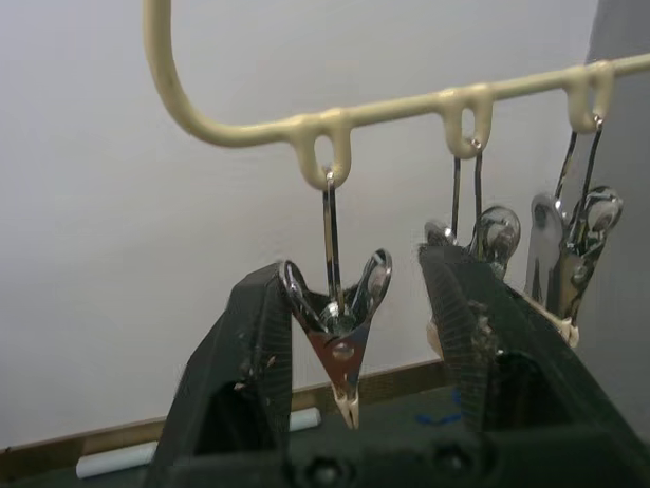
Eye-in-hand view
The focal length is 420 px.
How far back from the lens is the spot at (301, 123)? 10.3 cm.
What's the distance from my viewpoint to the spot at (262, 285)? 8.8 cm.
Which one is closer up, the spot at (486, 349) or the end clip @ (336, 346)? The spot at (486, 349).
Estimate how far from the lens the spot at (539, 332) is. 6.9 cm.
